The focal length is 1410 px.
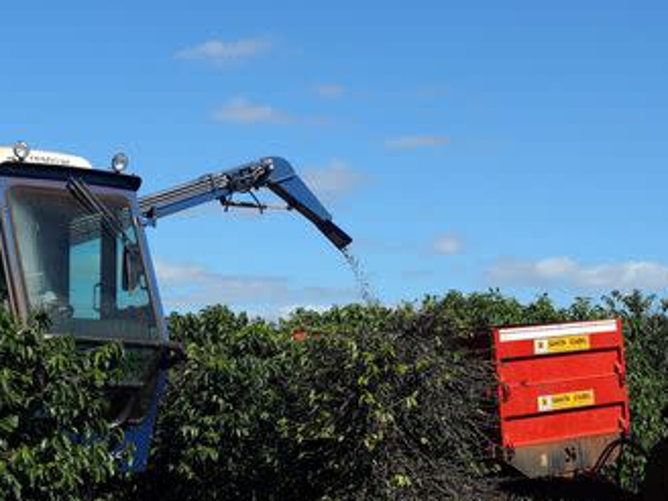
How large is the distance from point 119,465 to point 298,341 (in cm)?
253

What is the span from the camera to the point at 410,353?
1192 centimetres

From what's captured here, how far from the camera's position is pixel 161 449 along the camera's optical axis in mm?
12758

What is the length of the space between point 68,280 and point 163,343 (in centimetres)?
88

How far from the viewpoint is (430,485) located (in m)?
11.6

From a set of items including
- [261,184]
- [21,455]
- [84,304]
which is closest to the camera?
[21,455]

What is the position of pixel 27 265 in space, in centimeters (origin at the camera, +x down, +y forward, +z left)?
(11, 1026, 227)

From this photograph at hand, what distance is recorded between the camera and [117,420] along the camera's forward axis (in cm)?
1068

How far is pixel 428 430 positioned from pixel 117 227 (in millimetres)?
3150

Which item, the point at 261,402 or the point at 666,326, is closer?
the point at 261,402

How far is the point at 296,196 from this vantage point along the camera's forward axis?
1587cm

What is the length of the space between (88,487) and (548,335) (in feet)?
14.3

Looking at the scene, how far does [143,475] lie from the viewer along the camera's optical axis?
13.0 metres

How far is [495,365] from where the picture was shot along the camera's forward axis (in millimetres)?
12475

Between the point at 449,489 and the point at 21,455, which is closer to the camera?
the point at 21,455

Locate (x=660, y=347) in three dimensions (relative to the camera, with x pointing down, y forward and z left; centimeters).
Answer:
(119, 1770, -397)

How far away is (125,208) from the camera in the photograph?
10.9m

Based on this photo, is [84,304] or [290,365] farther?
[290,365]

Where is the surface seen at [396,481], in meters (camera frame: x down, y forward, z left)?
(1.86, 11.39, -0.49)

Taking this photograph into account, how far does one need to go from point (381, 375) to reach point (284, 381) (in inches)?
40.3

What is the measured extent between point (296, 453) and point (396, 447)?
928 mm

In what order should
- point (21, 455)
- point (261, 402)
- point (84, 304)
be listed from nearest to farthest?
point (21, 455), point (84, 304), point (261, 402)

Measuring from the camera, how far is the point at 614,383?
45.0ft
